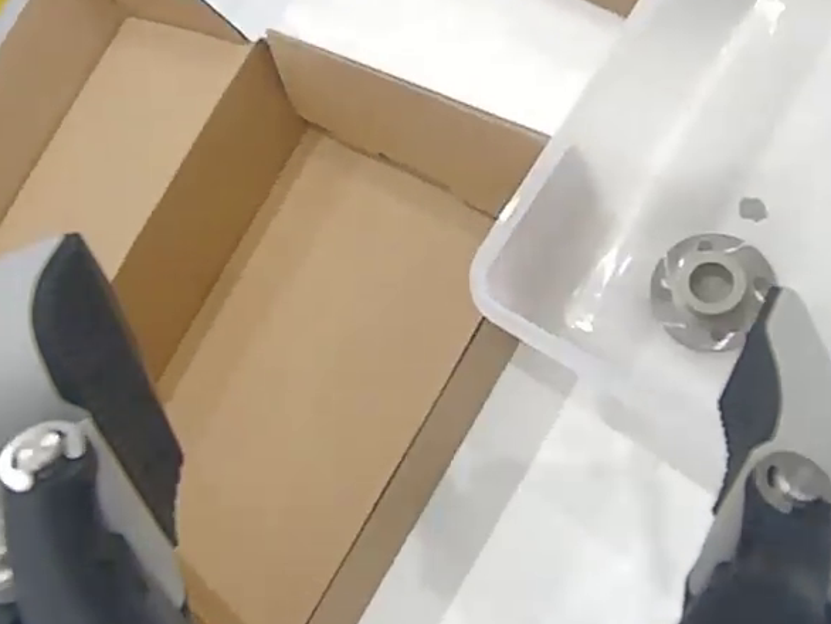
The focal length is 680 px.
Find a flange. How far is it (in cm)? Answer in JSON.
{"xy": [706, 273], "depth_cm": 30.3}
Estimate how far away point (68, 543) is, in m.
0.076
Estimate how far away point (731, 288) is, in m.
0.298
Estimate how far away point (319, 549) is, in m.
0.360
